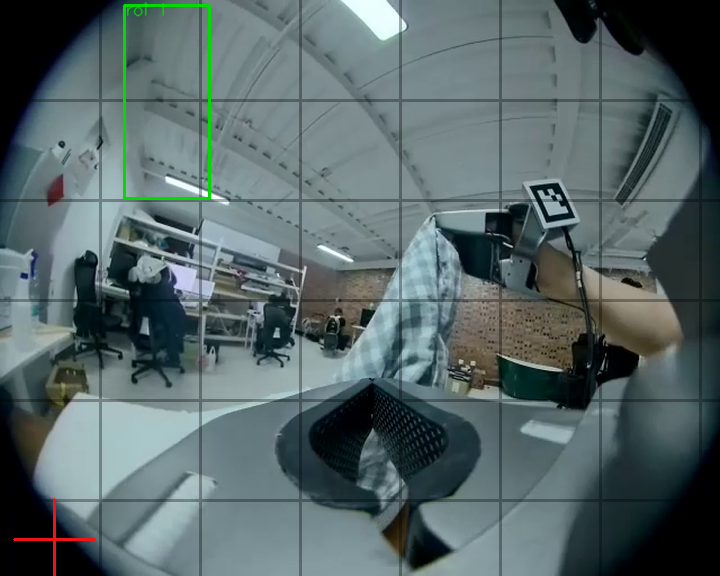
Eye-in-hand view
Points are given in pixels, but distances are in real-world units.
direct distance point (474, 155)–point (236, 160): 3.11 m
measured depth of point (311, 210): 3.09 m
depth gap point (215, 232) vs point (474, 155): 2.76 m
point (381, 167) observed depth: 1.83 m
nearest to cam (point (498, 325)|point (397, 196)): point (397, 196)
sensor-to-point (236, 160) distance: 1.75 m
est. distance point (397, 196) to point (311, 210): 1.74 m
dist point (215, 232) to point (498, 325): 7.80 m
